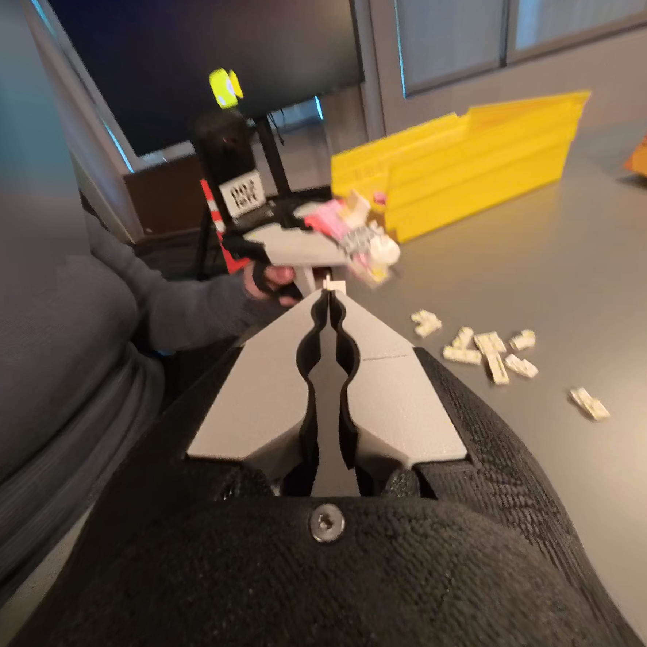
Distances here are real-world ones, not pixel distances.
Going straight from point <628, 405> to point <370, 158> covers 49.1 cm.
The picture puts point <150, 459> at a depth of 6.5 cm.
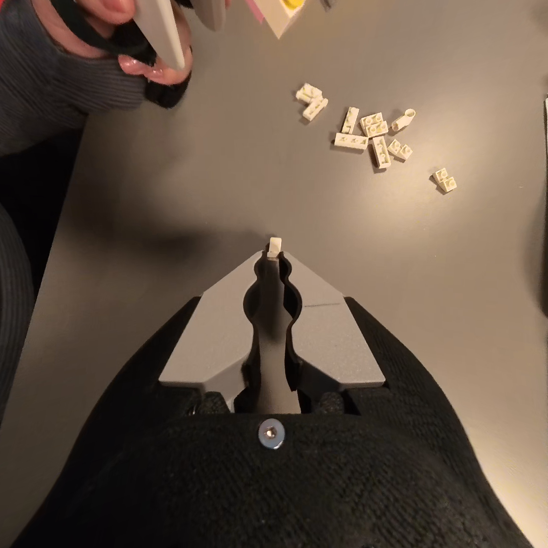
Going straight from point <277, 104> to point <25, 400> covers 28.0 cm.
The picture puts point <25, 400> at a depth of 15.1 cm.
